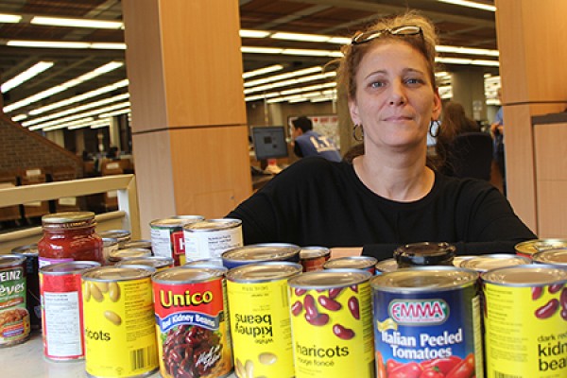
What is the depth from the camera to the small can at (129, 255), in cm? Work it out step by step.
Edge pixels: (108, 258), (150, 250)
True size across the view ≈ 9.1 cm
Size in pixels = √((150 - 108)² + (258 - 250)²) = 43 px
Focal length ≈ 570 px
Depth = focal length · true size / size in pixels = 570 · 9.1 / 43 = 120.6 cm
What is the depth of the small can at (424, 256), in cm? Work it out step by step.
Edge pixels: (393, 256), (455, 252)
True size across the view ≈ 8.6 cm
Size in pixels = √((455 - 393)² + (256 - 252)²) = 62 px
Depth = focal length · true size / size in pixels = 570 · 8.6 / 62 = 79.1 cm
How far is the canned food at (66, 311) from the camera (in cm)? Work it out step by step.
Edge pixels: (69, 261), (69, 360)
True size across the view ≈ 16.7 cm
Size in pixels = 360 - 261 = 99 px
Depth = focal length · true size / size in pixels = 570 · 16.7 / 99 = 96.2 cm
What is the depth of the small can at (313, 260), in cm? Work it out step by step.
Edge pixels: (299, 257), (329, 257)
True size across the view ≈ 5.3 cm
Size in pixels = 329 - 299 = 30 px
Depth = focal length · true size / size in pixels = 570 · 5.3 / 30 = 100.7 cm
